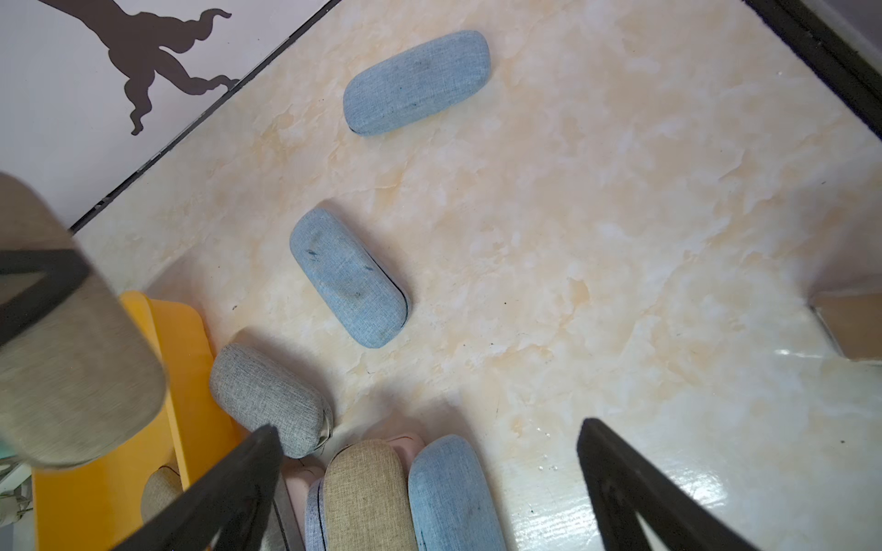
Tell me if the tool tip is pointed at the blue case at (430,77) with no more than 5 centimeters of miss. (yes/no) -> no
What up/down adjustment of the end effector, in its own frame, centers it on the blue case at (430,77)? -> up by 11.0 centimeters
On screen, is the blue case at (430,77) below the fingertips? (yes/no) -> no
